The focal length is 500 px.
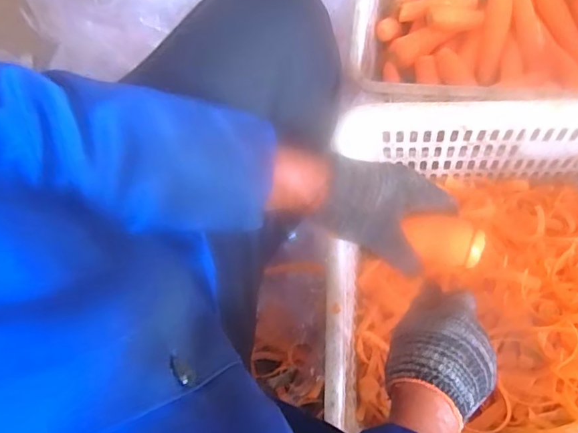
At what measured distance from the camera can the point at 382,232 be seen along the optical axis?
42.6cm

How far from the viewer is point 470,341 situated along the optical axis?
1.270ft

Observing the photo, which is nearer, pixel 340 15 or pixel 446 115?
pixel 446 115

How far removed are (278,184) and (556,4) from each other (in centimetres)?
73.0

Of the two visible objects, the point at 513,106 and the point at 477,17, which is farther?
the point at 477,17

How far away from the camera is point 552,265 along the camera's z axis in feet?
2.070

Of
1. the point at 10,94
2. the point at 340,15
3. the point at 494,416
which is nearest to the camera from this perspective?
the point at 10,94

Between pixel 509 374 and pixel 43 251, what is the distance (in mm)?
522

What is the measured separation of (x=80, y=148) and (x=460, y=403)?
33.5 cm

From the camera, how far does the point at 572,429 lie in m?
0.488

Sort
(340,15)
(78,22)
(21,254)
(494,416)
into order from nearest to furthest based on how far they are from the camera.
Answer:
(21,254) → (494,416) → (340,15) → (78,22)

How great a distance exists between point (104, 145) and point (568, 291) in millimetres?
574

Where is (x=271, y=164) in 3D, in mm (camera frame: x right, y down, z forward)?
(-8, -39, 420)

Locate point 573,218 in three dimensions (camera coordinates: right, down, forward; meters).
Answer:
(0.446, 0.000, 0.707)

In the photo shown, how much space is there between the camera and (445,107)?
0.598 meters

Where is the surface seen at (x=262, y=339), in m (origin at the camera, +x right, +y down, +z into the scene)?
(-0.036, 0.208, 0.848)

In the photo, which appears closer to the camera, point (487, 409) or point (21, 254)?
point (21, 254)

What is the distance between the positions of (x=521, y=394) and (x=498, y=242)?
0.231 metres

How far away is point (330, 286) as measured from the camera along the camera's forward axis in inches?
21.81

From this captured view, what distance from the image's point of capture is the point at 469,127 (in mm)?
609

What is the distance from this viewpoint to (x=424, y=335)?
397 mm

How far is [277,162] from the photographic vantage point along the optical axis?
1.386ft

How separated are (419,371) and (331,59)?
0.310m
